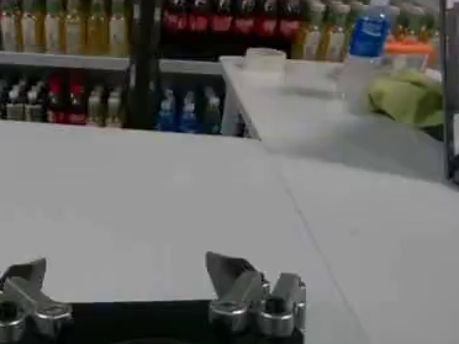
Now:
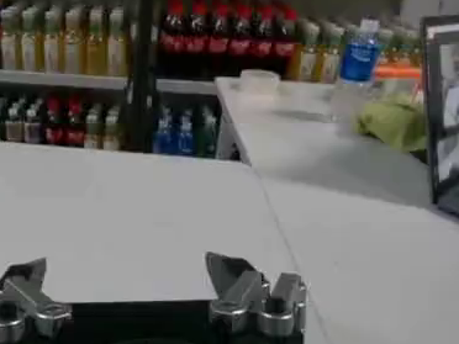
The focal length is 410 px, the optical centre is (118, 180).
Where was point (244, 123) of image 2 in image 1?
[252, 103]
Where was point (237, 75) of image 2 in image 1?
[242, 54]
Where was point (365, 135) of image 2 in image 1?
[376, 112]
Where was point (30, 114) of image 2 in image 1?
[31, 96]
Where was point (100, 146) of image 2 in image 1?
[103, 125]
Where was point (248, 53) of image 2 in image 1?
[253, 32]
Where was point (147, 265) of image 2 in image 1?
[163, 240]
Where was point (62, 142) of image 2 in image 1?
[63, 122]
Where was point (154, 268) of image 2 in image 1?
[170, 243]
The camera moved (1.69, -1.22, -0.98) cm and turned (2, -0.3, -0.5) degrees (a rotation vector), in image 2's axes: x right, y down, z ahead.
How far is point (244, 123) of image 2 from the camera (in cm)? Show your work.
Same point in image 1: (252, 103)
Lens distortion: small
Corrected for the turn = (252, 103) rotated by (-2, 0.3, 0.5) degrees = (254, 119)
Disparity in x = 254 − 244 = 10 px
Pixels from centre = 254 − 118 = 136 px
Depth = (focal length × move right − pixels from centre × move ahead) ÷ disparity = (410 × 1.69 − 136 × (-0.98)) ÷ 10 = (692.9 − (-133.28)) ÷ 10 = 826.18 ÷ 10 = 82.6 cm
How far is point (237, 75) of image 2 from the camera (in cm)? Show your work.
Same point in image 1: (242, 54)
Lens distortion: small
Corrected for the turn = (242, 54) rotated by (-2, 0.3, 0.5) degrees = (244, 70)
Disparity in x = 244 − 237 = 7 px, too small to triangulate
Depth ≈ 135.7 cm
